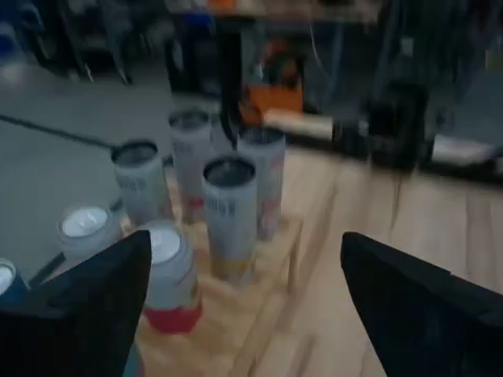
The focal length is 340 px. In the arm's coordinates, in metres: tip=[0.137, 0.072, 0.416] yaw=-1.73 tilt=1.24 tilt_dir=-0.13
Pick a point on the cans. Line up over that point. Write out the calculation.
Cans: at (231, 215)
Where the gripper would land: below the image
Offset right in the image ≈ -0.018 m
Offset up in the image ≈ 0.177 m
Image right, in the arm's axes = (cos(yaw), sin(yaw)) = (cos(-1.73), sin(-1.73)) = (-0.159, -0.987)
Image up, in the arm's axes = (-sin(yaw), cos(yaw)) = (0.987, -0.159)
Move = offset right × image right + offset up × image up = -0.018 × (-0.159, -0.987) + 0.177 × (0.987, -0.159) = (0.178, -0.010) m
New position = tip + move = (0.137, 0.072) + (0.178, -0.010) = (0.315, 0.062) m
Distance to move = √(0.178² + (-0.010)²) = 0.178 m
Lined up to begin with (within 0.02 m)? 0.178 ≥ 0.02, so no
